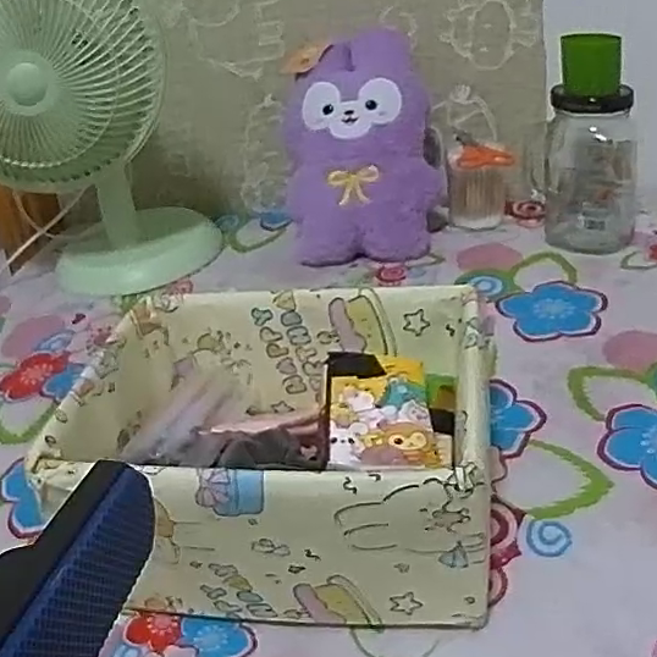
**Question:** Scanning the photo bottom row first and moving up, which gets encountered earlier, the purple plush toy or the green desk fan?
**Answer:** the purple plush toy

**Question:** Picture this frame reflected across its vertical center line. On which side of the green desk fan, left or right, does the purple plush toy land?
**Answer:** left

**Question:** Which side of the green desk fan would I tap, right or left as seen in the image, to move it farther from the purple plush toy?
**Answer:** right

